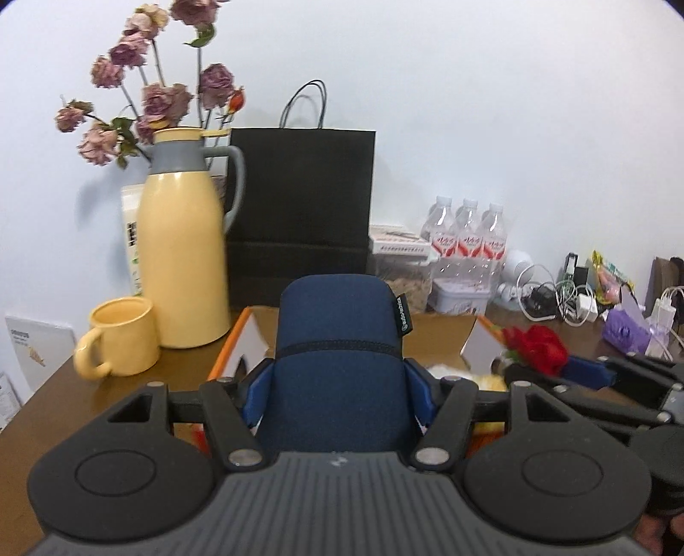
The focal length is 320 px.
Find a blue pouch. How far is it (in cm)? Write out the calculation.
Location: (340, 364)
Edge pixels: (272, 365), (404, 362)
Span in pixels = √((404 − 272)² + (365 − 362)²) = 132 px
True span ≈ 5.8 cm
Depth = focal length × true span ÷ span in pixels = 320 × 5.8 ÷ 132 = 14.1 cm
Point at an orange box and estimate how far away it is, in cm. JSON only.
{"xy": [233, 338], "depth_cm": 33.1}
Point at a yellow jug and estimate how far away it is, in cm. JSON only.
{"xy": [182, 257], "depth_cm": 39.0}
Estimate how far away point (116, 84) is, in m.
0.37
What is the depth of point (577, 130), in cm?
58.1
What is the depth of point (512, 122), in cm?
58.1
